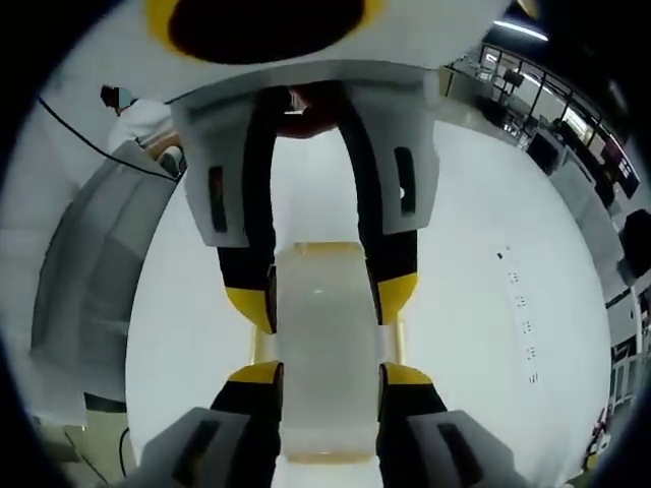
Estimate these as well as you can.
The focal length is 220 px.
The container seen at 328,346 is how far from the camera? About 21.5 cm
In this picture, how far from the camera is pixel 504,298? About 23.4 cm
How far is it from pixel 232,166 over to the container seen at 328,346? About 19.8 cm
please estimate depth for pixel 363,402 About 18.4 cm
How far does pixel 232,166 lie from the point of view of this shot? About 6.7 cm
